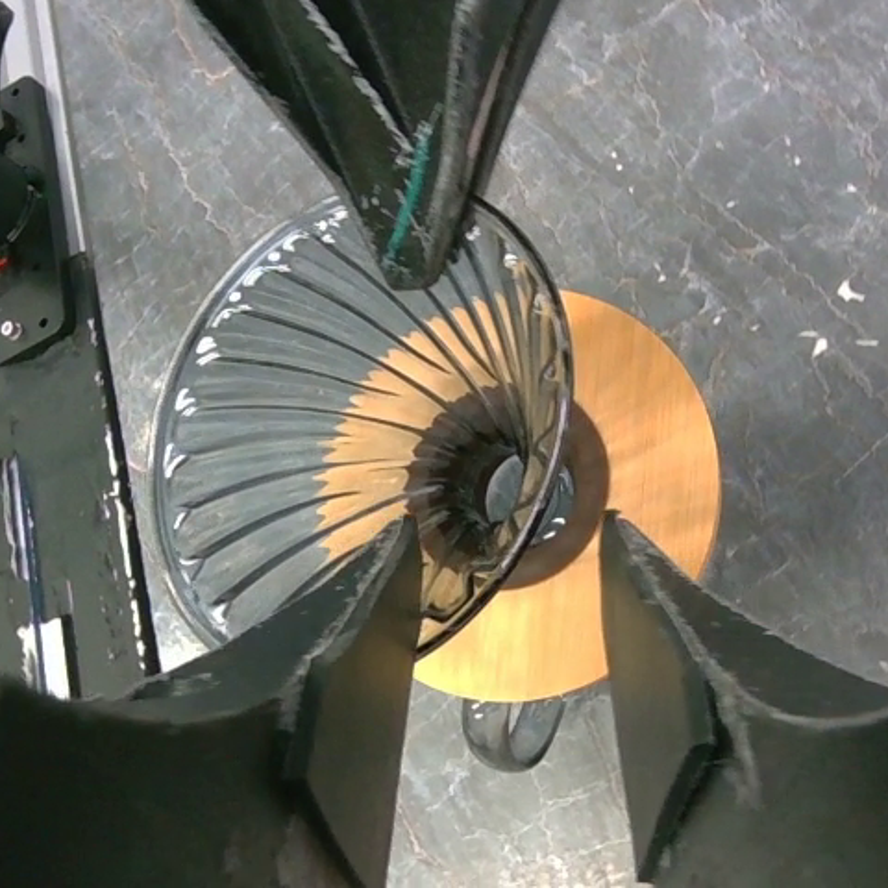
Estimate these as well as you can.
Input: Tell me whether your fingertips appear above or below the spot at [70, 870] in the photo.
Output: above
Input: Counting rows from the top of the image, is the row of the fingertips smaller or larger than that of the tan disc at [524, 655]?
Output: smaller
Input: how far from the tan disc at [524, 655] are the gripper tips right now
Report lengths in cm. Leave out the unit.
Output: 7.6
